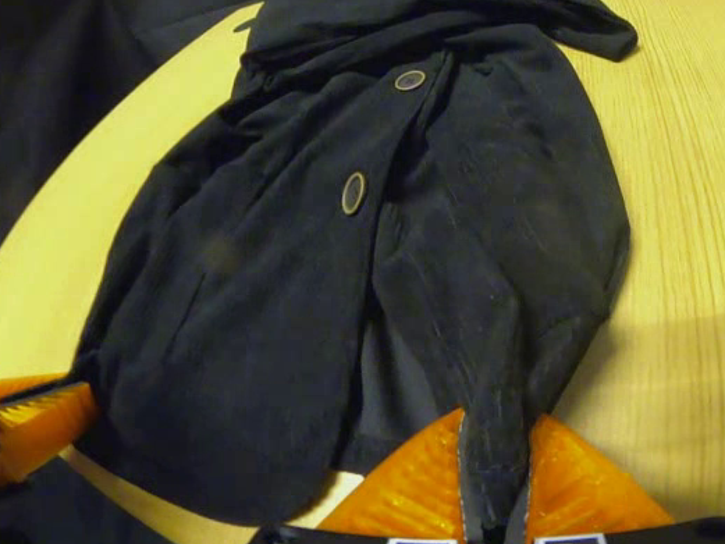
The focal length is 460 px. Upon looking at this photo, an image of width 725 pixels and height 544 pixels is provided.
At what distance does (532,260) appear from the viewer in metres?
0.167

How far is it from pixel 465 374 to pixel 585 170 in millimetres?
124

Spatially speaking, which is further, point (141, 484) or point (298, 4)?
point (298, 4)

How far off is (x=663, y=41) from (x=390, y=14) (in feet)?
0.702

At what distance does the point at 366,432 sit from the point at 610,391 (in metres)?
0.091

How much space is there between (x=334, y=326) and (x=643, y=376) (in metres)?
0.123

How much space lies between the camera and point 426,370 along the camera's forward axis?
163 millimetres

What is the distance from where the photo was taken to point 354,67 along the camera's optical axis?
29.7 cm

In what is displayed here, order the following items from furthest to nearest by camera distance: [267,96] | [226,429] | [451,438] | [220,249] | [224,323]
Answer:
[267,96] > [220,249] > [224,323] > [226,429] > [451,438]

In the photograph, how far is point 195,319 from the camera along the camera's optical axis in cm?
21.9

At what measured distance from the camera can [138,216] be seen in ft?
0.941

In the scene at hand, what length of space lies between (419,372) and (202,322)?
0.366 ft

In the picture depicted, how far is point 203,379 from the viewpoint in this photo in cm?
20.2

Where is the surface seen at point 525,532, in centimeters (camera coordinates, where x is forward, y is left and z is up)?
(7.8, -3.0, -6.3)

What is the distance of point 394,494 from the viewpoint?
97mm

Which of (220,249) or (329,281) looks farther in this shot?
(220,249)

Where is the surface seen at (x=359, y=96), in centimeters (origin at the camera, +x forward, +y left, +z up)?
(28.9, 0.7, 13.2)

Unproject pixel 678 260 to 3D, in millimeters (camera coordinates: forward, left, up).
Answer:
(156, -128, 5)

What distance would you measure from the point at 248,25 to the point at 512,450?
70.3cm

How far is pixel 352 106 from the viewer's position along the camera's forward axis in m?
0.284

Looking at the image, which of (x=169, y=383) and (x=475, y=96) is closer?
(x=169, y=383)

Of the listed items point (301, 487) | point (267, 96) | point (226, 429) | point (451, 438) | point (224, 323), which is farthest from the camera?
point (267, 96)

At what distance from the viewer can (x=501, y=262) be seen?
0.560 feet
